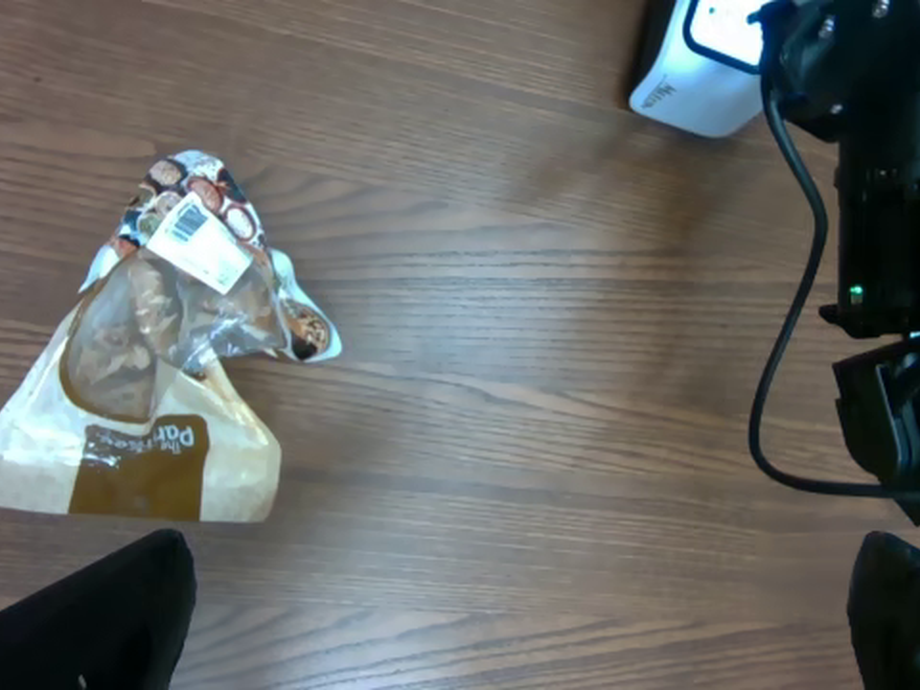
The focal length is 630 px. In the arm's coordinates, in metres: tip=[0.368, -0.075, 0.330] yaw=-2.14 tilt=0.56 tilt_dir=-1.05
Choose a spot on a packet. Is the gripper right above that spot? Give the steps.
Packet: at (129, 434)
Going straight down, the gripper lands at: (370, 413)
Gap right in the image ~ -0.134 m
Gap up in the image ~ -0.007 m
Image right, in the arm's axes = (cos(yaw), sin(yaw)) = (cos(-2.14), sin(-2.14)) = (-0.539, -0.842)
Image up, in the arm's axes = (-sin(yaw), cos(yaw)) = (0.842, -0.539)
Move = gap right * image right + gap up * image up = -0.134 * (-0.539, -0.842) + (-0.007) * (0.842, -0.539) = (0.066, 0.117) m
Goal = tip + move = (0.368, -0.075) + (0.066, 0.117) = (0.434, 0.042) m
Distance to move = sqrt(0.066**2 + 0.117**2) = 0.134 m
Lined up (within 0.02 m)? 0.134 >= 0.02, so no
